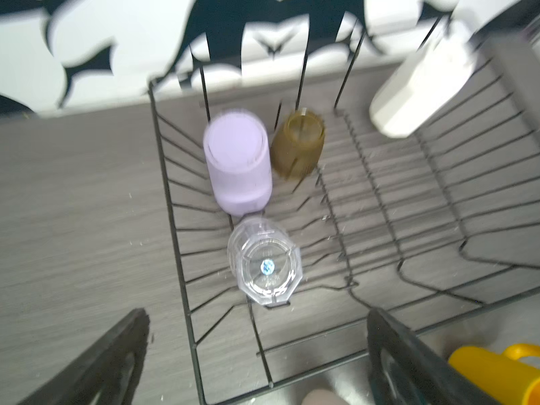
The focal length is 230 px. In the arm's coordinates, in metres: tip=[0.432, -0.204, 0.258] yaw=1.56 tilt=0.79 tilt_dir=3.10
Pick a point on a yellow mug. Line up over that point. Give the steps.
Yellow mug: at (518, 384)
Going straight down, the gripper lands at: (248, 297)
Error right in the picture ≈ 0.275 m
Error up in the picture ≈ -0.083 m
Picture right, in the arm's axes = (cos(yaw), sin(yaw)) = (cos(1.56), sin(1.56)) = (0.011, 1.000)
Picture up, in the arm's axes = (-sin(yaw), cos(yaw)) = (-1.000, 0.011)
Move = error right * picture right + error up * picture up = 0.275 * (0.011, 1.000) + (-0.083) * (-1.000, 0.011) = (0.086, 0.274) m
New position = tip + move = (0.432, -0.204) + (0.086, 0.274) = (0.518, 0.070) m
Length of the move = sqrt(0.086^2 + 0.274^2) = 0.287 m
Lined up before the move (within 0.02 m)? 0.287 >= 0.02, so no
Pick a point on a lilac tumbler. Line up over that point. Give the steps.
Lilac tumbler: at (237, 146)
Going straight down, the gripper lands at: (248, 297)
Error right in the picture ≈ -0.011 m
Error up in the picture ≈ 0.125 m
Picture right, in the arm's axes = (cos(yaw), sin(yaw)) = (cos(1.56), sin(1.56)) = (0.011, 1.000)
Picture up, in the arm's axes = (-sin(yaw), cos(yaw)) = (-1.000, 0.011)
Move = error right * picture right + error up * picture up = -0.011 * (0.011, 1.000) + 0.125 * (-1.000, 0.011) = (-0.125, -0.010) m
New position = tip + move = (0.432, -0.204) + (-0.125, -0.010) = (0.307, -0.214) m
Length of the move = sqrt((-0.125)^2 + (-0.010)^2) = 0.125 m
Lined up before the move (within 0.02 m)? 0.125 >= 0.02, so no
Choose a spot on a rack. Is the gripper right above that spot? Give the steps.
Rack: at (426, 222)
Going straight down, the gripper lands at: (248, 297)
Error right in the picture ≈ 0.284 m
Error up in the picture ≈ 0.091 m
Picture right, in the arm's axes = (cos(yaw), sin(yaw)) = (cos(1.56), sin(1.56)) = (0.011, 1.000)
Picture up, in the arm's axes = (-sin(yaw), cos(yaw)) = (-1.000, 0.011)
Move = error right * picture right + error up * picture up = 0.284 * (0.011, 1.000) + 0.091 * (-1.000, 0.011) = (-0.088, 0.285) m
New position = tip + move = (0.432, -0.204) + (-0.088, 0.285) = (0.344, 0.081) m
Length of the move = sqrt((-0.088)^2 + 0.285^2) = 0.298 m
Lined up (within 0.02 m)? 0.298 >= 0.02, so no
